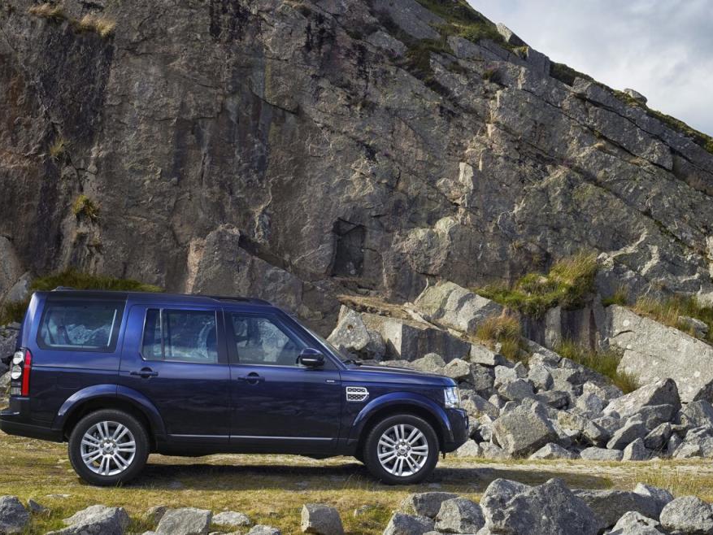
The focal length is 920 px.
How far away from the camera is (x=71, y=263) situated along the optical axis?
24833 millimetres

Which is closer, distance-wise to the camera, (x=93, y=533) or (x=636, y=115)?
(x=93, y=533)

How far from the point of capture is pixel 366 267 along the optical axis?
2514cm

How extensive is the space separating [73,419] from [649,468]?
23.0ft

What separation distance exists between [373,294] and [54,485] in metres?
16.0

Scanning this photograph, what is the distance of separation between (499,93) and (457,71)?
1.48m

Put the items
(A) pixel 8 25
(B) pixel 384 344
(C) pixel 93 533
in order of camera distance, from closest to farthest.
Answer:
1. (C) pixel 93 533
2. (B) pixel 384 344
3. (A) pixel 8 25

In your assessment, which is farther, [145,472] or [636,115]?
[636,115]

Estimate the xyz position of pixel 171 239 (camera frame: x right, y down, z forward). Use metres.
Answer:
(-4.97, -0.76, 24.78)

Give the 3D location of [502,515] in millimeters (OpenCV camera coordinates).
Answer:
(1194, 2037, 7527)

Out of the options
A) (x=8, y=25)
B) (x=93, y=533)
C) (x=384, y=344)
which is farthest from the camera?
(x=8, y=25)

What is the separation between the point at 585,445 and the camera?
13829 millimetres

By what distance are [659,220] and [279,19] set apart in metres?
12.4

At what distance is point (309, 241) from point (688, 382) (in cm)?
1035

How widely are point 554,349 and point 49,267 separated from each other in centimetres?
1351

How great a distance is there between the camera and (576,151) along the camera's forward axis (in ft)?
87.9

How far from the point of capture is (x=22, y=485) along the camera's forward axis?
9.08 m

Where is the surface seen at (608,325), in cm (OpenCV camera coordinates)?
(645, 149, 2347)

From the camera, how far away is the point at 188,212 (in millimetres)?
25000

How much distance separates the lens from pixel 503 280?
81.6 ft

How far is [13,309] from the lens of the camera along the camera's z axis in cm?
2368

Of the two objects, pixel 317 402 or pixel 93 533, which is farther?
pixel 317 402

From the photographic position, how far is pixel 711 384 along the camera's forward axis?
19326 millimetres
